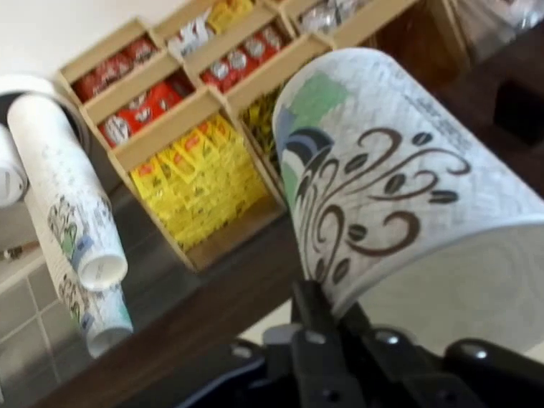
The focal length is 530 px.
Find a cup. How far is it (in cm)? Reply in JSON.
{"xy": [437, 246], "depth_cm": 12.8}
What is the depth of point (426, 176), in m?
0.142
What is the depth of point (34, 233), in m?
1.031
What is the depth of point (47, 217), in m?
0.683
